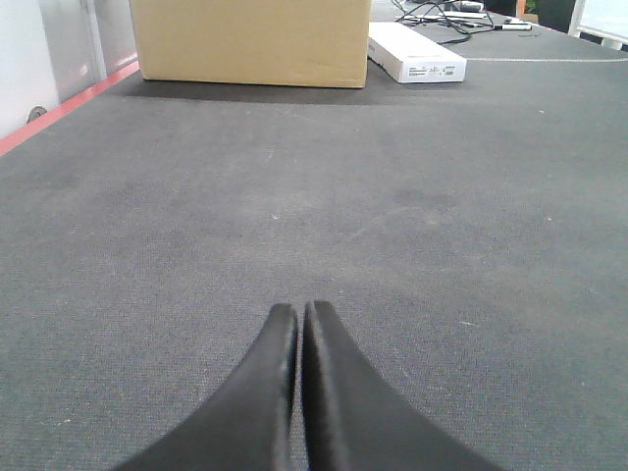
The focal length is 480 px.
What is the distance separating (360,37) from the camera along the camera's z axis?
0.92 m

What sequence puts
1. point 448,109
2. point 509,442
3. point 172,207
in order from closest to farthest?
point 509,442
point 172,207
point 448,109

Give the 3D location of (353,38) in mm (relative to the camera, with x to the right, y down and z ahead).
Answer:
(94, -332, 922)

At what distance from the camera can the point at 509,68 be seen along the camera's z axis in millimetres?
1158

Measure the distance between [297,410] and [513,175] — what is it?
437mm

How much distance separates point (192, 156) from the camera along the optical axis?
64.2 centimetres

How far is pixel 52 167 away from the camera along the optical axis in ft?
1.97

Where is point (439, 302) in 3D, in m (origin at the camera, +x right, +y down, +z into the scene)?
(0.104, 0.068, 0.376)

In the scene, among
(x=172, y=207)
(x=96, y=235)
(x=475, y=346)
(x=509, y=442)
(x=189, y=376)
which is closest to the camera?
(x=509, y=442)

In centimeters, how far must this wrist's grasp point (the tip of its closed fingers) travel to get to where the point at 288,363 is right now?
3.1

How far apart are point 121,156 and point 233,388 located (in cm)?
60.9

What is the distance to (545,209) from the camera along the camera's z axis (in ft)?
1.70

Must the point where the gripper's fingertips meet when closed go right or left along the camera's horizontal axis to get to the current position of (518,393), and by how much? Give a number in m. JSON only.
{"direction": "right", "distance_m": 0.131}

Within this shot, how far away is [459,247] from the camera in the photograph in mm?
448

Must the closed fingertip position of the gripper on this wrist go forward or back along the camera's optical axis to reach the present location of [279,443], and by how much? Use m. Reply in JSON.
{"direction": "back", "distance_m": 0.056}

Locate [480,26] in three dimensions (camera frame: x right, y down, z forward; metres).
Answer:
(0.645, -0.689, 1.792)

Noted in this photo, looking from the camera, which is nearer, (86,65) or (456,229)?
(456,229)

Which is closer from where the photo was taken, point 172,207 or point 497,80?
point 172,207

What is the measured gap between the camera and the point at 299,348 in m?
0.22

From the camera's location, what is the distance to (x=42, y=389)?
0.981 feet

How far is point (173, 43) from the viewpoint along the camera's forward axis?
94.8cm

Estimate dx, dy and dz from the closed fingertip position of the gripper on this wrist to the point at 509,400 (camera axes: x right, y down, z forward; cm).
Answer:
(12.4, 8.3, 17.6)

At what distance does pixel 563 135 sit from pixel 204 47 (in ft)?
2.14

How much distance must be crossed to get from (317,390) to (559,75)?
1207 mm

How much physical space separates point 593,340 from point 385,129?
1.538 ft

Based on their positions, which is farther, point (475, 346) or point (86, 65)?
point (86, 65)

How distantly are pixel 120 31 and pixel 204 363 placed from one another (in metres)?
1.05
